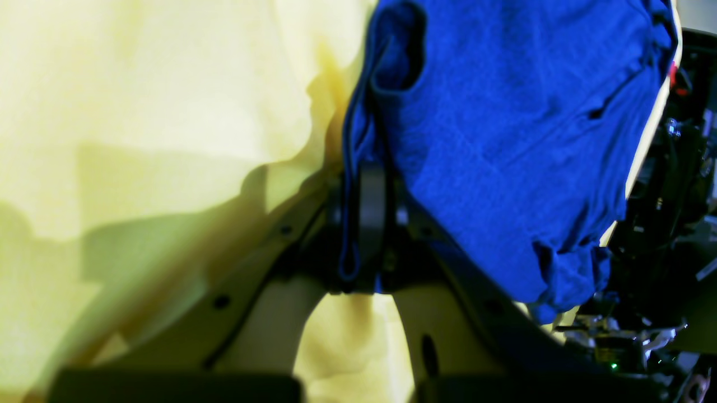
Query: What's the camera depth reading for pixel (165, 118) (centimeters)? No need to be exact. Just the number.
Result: 8
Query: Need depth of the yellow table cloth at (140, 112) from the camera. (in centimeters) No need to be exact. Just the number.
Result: 8
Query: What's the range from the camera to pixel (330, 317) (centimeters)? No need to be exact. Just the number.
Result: 14
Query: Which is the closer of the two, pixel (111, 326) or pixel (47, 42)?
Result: pixel (47, 42)
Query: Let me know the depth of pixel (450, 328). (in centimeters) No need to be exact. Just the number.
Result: 7
